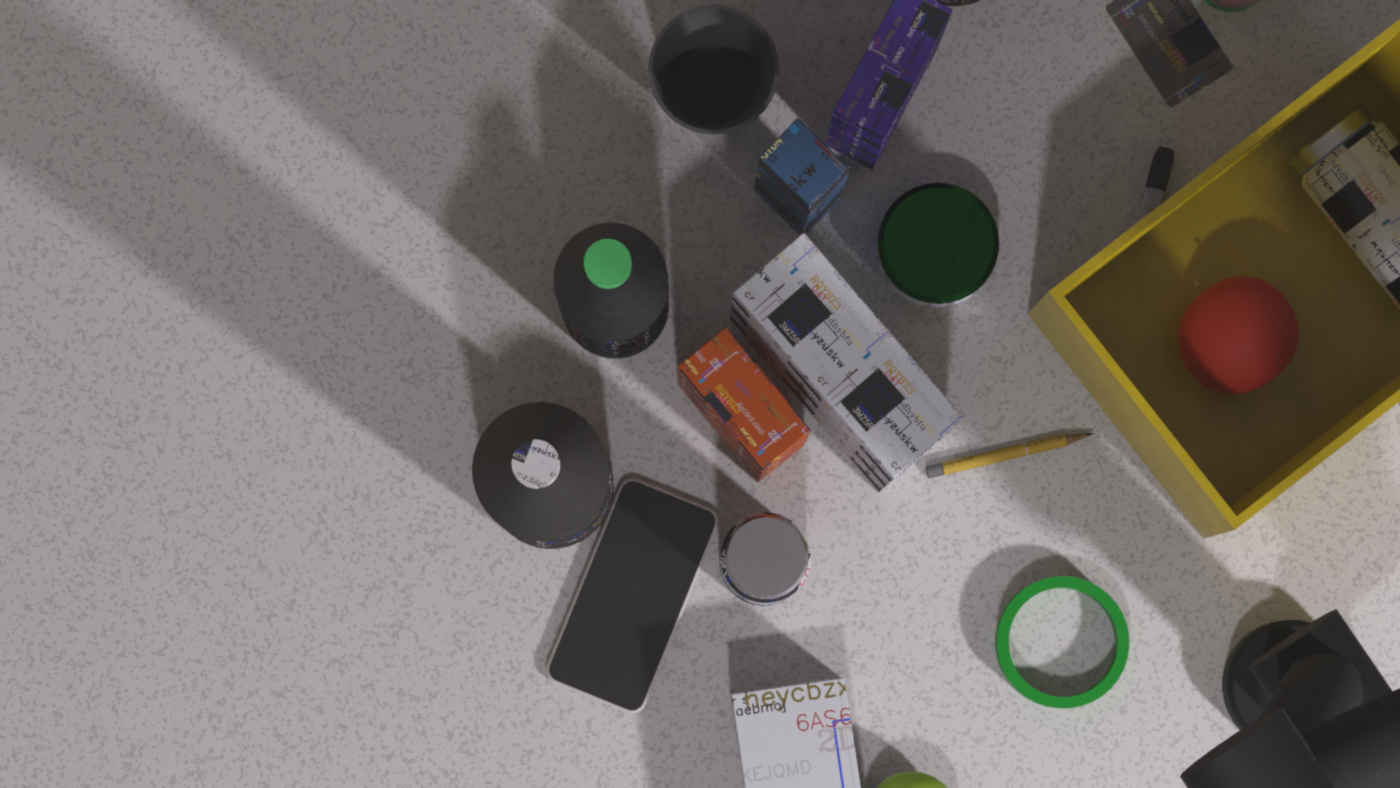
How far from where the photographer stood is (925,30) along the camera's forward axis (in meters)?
2.795

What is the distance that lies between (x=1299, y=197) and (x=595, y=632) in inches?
22.92

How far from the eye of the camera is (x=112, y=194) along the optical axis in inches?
116.72

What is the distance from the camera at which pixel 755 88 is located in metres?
2.958

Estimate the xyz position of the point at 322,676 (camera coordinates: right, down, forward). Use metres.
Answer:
(-0.264, 0.197, 2.942)

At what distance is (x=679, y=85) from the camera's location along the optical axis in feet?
9.736

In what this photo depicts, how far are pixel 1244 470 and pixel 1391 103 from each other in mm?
279

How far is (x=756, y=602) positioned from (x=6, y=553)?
53.3 centimetres

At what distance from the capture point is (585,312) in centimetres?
275.2

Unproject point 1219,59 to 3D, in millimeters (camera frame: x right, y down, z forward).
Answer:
(367, -236, 2973)

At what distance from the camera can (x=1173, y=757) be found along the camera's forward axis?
294.1 centimetres

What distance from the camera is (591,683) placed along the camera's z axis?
293.4 cm

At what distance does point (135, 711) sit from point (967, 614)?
58.5 cm

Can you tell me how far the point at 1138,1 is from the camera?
9.764ft
